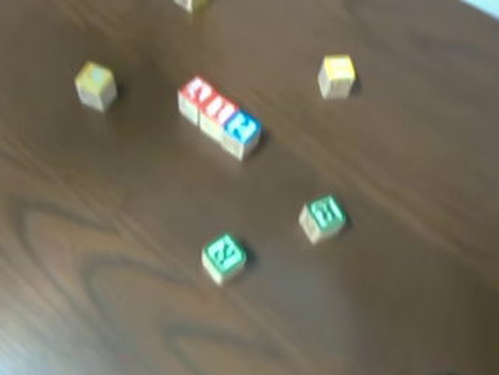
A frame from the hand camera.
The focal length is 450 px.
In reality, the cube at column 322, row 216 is 38 millimeters wide.
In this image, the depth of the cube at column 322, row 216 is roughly 415 millimeters.
